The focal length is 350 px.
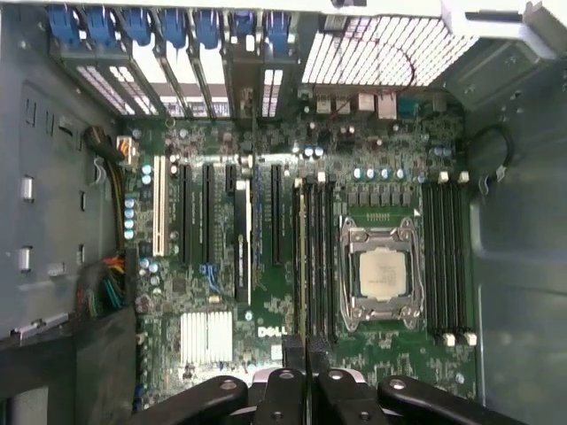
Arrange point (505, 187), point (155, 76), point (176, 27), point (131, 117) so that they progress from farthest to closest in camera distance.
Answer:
point (131, 117) → point (505, 187) → point (155, 76) → point (176, 27)

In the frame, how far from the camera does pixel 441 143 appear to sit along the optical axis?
34.0cm

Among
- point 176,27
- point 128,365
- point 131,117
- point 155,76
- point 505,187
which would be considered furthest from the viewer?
point 131,117

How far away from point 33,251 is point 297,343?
15.7 centimetres

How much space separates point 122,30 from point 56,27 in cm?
3.5

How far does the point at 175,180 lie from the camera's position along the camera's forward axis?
314mm

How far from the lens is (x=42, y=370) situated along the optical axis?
17.6cm

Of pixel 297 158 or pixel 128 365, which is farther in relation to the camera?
pixel 297 158

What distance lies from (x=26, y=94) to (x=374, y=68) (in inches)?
9.11

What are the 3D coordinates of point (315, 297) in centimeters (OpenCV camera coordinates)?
(2.9, 7.2, 31.7)

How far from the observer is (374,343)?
0.320 m

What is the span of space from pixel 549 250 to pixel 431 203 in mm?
106

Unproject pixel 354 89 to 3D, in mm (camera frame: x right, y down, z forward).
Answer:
(62, -111, 304)

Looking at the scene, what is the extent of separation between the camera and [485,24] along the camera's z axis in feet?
0.670

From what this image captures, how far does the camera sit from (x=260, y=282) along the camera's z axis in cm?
31.6

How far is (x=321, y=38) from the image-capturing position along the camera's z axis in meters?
0.218

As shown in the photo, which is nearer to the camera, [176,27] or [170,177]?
[176,27]

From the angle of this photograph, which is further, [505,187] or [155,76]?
[505,187]

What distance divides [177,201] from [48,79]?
0.135m

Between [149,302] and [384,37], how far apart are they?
0.276 m

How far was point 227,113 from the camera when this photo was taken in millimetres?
312

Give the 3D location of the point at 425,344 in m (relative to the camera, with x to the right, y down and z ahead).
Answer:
(0.132, 0.119, 0.324)

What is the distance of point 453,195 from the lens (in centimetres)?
33.3
